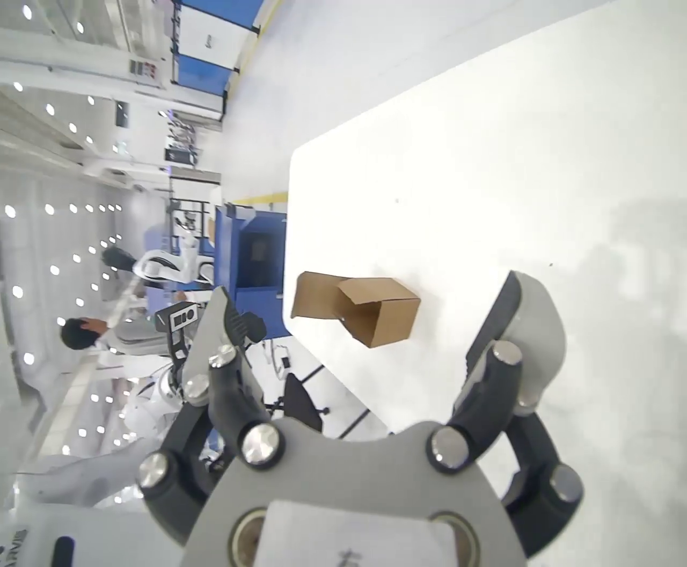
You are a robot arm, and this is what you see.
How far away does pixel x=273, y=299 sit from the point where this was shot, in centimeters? Approximately 121.1cm.
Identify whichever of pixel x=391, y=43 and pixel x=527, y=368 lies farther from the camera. Pixel x=391, y=43.
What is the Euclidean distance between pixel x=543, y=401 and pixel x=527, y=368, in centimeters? Approximately 27.4cm.
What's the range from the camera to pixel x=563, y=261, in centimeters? Approximately 25.7cm.
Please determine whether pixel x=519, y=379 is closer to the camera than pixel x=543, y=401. Yes.
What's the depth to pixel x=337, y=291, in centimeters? Approximately 41.2cm.
